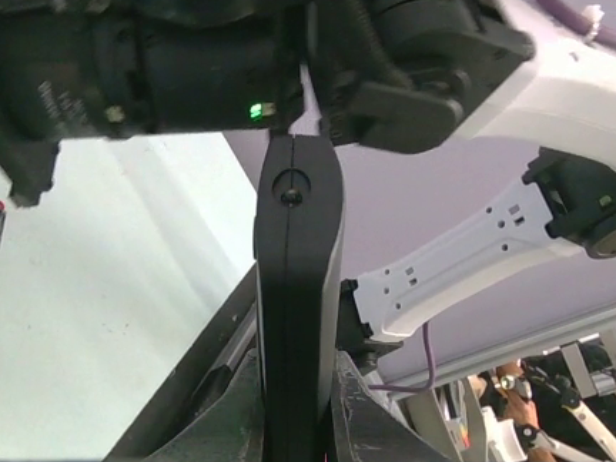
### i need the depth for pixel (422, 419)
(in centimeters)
Looks like 94.2 cm.

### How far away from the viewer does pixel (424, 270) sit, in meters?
Roughly 0.480 m from the viewpoint.

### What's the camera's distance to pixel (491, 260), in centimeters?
Approximately 43.6 cm.

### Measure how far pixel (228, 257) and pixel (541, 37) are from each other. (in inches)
~17.9 in

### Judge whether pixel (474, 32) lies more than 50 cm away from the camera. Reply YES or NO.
NO

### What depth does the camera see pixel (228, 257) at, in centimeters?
64.1 cm, roughly.

